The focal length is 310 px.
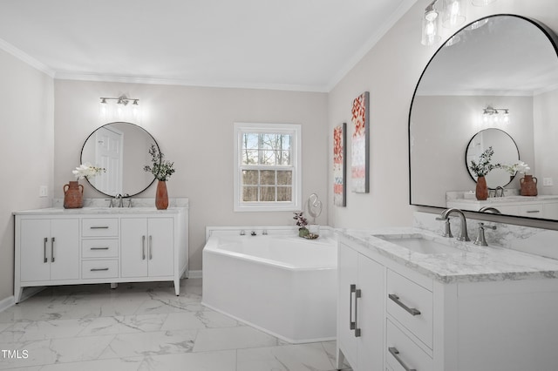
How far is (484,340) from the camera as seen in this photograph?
3.22ft

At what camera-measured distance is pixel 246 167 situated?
399cm

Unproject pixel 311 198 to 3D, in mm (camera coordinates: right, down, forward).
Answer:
(424, 164, 4043)

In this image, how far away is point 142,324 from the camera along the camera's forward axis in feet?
8.48

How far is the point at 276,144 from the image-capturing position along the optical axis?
4.09 meters

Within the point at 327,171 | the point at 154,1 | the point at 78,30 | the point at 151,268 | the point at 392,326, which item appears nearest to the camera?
the point at 392,326

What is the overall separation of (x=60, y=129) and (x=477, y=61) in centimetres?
410

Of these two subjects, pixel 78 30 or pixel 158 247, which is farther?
pixel 158 247

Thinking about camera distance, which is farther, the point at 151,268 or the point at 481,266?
the point at 151,268

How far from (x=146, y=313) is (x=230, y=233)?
4.31ft

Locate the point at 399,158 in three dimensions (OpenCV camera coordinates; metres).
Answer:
(0.91, -0.20, 2.34)

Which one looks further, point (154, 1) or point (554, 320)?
point (154, 1)

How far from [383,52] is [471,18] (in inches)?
37.8

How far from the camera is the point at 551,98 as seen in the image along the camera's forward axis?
4.09 ft

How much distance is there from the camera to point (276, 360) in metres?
2.05

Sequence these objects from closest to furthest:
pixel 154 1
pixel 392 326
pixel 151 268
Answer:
pixel 392 326 < pixel 154 1 < pixel 151 268

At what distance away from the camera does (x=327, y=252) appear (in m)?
3.42

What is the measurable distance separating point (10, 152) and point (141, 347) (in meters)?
2.28

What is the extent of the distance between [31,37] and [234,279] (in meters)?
2.80

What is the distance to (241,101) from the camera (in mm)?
3934

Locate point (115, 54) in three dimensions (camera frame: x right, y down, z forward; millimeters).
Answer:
(-1625, -1304, 3098)

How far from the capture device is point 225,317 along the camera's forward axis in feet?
8.92

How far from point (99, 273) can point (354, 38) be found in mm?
3326
